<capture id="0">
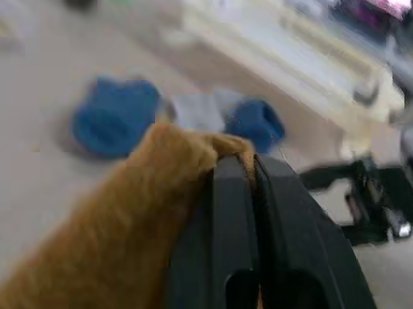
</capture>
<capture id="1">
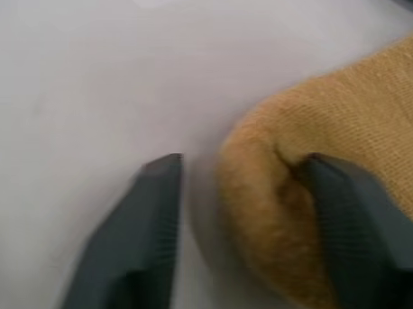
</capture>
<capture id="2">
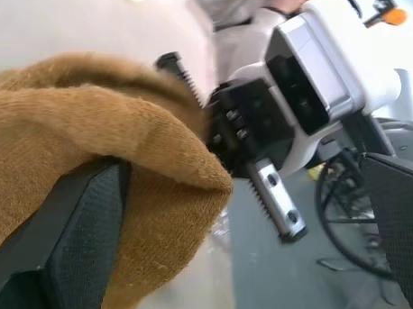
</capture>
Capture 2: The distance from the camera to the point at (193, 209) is 101 millimeters.
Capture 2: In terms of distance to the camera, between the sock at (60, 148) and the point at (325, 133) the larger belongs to the point at (325, 133).
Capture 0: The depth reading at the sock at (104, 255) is 80 millimeters.
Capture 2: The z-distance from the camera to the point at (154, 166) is 93 millimeters.
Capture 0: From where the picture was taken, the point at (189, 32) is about 695 millimeters away.
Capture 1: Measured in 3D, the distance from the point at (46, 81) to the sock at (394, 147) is 118 millimeters.
